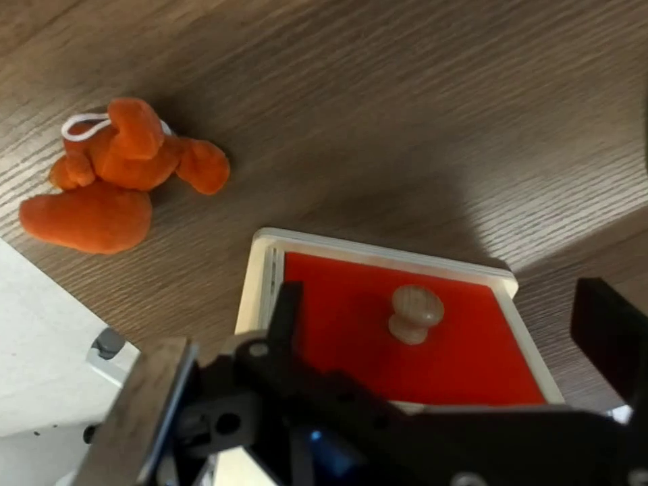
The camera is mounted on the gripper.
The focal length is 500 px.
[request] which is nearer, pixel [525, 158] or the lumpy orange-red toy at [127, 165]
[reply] lumpy orange-red toy at [127, 165]
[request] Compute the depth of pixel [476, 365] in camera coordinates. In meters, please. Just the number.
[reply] 0.209
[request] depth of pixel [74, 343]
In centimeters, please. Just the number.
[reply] 134.2
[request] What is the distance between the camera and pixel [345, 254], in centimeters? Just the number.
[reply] 25.5
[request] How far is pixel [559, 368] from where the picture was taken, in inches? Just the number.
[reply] 12.4
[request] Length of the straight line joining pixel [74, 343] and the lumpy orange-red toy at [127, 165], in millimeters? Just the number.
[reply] 1312
